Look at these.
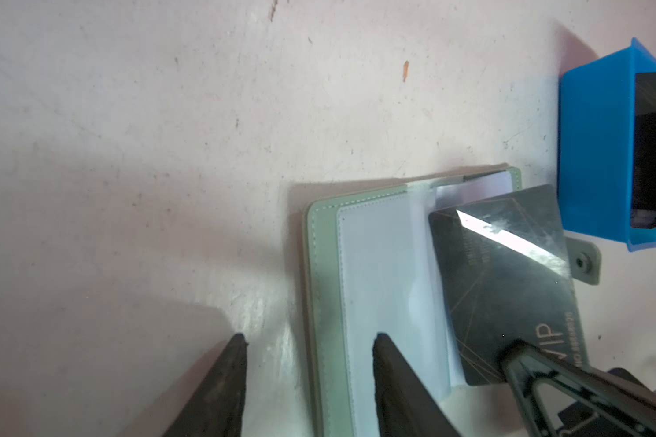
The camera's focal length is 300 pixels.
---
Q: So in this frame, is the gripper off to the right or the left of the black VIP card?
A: left
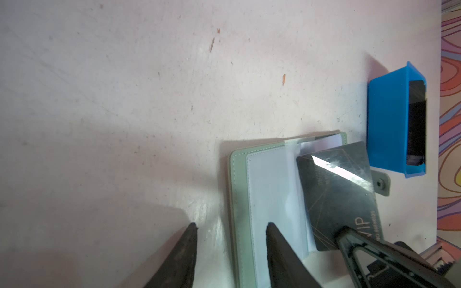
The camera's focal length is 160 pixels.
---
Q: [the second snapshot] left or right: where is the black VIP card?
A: right
